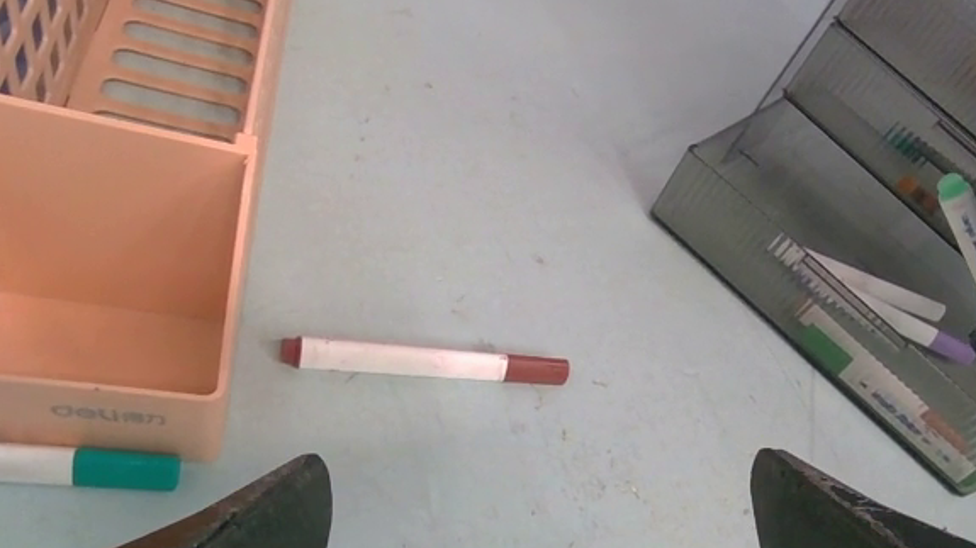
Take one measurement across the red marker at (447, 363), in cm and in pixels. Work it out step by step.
Physical size: about 12.2 cm
Edges: (280, 351), (568, 372)
Apparent size = sqrt((568 - 280)^2 + (372 - 351)^2) = 289 px
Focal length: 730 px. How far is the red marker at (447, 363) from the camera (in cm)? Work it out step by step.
Depth = focal length * physical size / apparent size = 730 * 12.2 / 289 = 30.8 cm
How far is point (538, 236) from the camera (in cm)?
38.8
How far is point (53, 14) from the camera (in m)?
0.29
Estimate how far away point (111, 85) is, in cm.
32.9
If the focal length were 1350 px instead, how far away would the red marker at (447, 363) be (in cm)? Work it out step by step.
Depth = focal length * physical size / apparent size = 1350 * 12.2 / 289 = 57.0 cm
